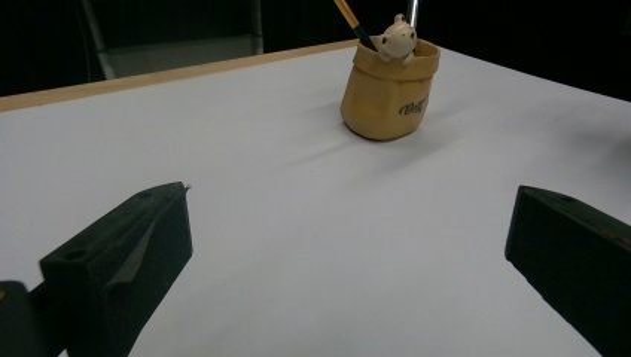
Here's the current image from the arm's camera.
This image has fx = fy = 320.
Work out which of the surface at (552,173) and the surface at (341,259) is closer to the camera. surface at (341,259)
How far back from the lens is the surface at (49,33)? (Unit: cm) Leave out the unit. 126.1
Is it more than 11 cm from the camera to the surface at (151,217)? no
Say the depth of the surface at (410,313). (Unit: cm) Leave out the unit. 16.7
